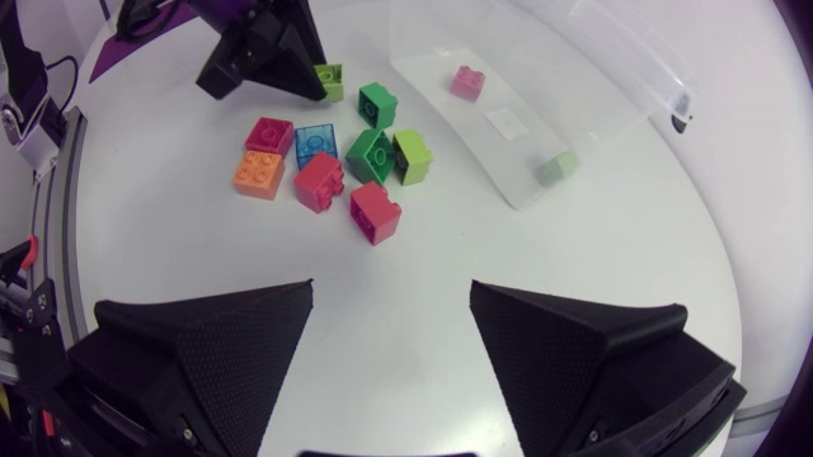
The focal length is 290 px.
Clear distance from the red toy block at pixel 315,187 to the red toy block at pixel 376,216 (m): 0.015
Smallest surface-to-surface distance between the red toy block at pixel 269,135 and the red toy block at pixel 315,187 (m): 0.034
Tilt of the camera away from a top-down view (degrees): 25
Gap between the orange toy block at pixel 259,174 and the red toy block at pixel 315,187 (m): 0.020
